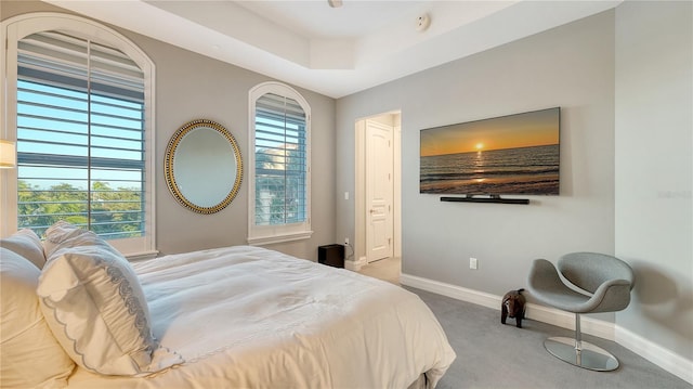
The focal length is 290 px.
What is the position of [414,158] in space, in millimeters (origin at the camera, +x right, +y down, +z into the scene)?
(888, -469, 3785)

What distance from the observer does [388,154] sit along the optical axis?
5336mm

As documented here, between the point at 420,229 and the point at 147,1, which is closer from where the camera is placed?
the point at 147,1

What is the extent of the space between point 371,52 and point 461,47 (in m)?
0.98

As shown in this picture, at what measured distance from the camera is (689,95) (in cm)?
190

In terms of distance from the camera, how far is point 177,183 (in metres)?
3.03

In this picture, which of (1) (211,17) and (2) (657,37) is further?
(1) (211,17)

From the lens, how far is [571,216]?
2586mm

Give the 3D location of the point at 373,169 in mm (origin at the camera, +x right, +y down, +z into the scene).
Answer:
(456, -428, 4953)

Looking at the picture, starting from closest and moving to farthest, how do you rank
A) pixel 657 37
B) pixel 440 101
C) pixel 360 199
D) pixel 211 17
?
pixel 657 37, pixel 211 17, pixel 440 101, pixel 360 199

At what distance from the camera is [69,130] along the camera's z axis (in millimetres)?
2414

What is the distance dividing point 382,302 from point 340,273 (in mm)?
479

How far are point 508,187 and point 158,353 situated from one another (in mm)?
3044

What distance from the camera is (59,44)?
2.40 m

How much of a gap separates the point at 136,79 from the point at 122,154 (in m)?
0.74

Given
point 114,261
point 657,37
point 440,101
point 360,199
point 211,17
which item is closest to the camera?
point 114,261

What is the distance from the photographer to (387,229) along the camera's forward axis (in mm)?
5332

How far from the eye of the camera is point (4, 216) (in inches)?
84.8

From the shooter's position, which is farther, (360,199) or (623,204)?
(360,199)

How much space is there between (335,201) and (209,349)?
3.78 m

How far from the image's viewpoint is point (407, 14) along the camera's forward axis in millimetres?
2998

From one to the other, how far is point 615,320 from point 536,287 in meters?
0.74

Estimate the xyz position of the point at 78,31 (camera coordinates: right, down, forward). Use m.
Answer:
(-2.31, -1.40, 2.48)
